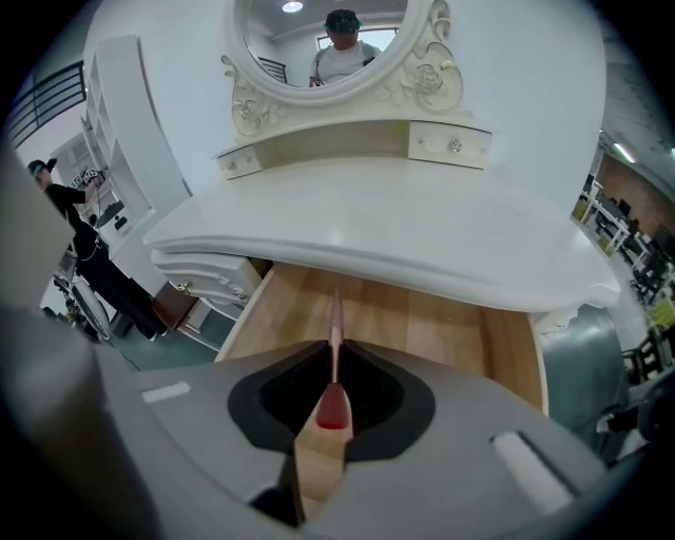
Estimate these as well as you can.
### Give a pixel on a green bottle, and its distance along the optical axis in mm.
I can't spot any green bottle.

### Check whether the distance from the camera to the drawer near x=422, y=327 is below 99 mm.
No

